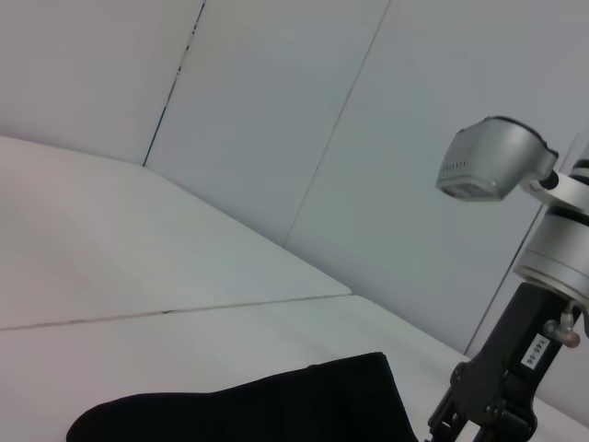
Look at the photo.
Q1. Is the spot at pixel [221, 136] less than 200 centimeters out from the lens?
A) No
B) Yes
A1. B

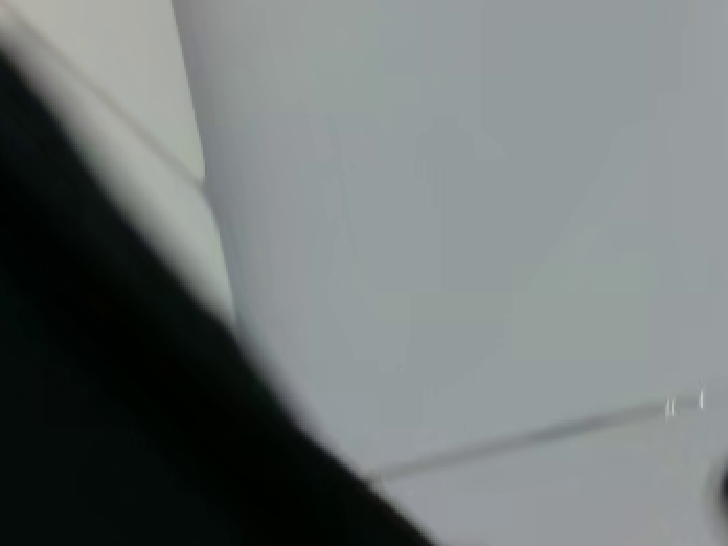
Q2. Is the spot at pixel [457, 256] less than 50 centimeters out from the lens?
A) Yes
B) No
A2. B

